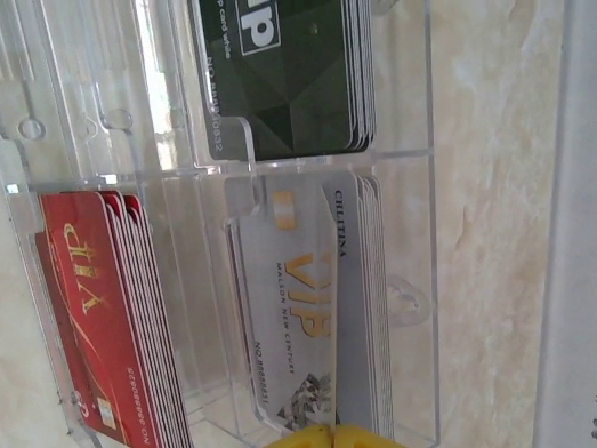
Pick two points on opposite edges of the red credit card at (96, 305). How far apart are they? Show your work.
Actual span ≈ 8.3 cm
Endpoints: (73, 194), (126, 444)
Span in pixels = √((126 - 73)² + (444 - 194)²) = 256 px
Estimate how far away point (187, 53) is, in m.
0.176
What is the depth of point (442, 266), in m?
0.295
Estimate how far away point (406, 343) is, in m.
0.286
